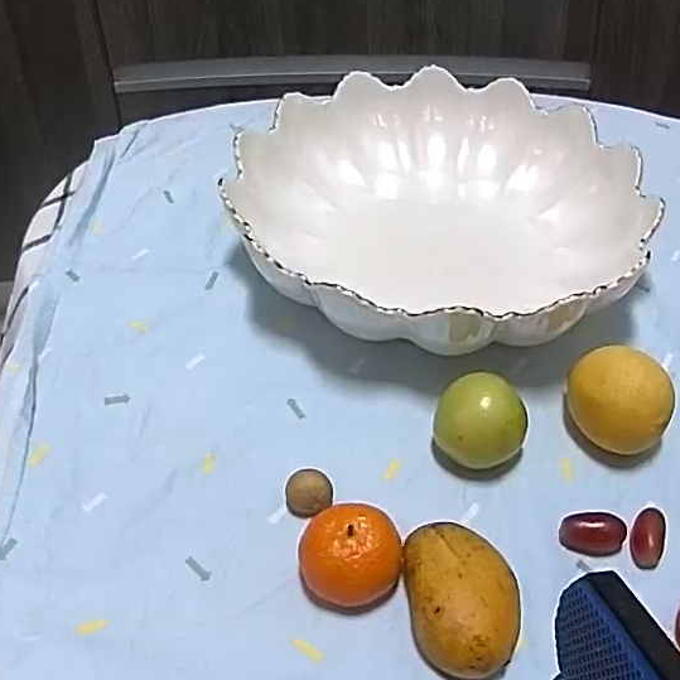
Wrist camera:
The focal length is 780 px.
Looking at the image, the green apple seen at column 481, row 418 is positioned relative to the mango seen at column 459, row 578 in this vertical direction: up.
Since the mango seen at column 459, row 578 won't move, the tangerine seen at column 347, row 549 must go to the right in the image to meet it.
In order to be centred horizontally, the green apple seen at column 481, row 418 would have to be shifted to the left.
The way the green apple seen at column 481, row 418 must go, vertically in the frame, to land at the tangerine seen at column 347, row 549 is down.
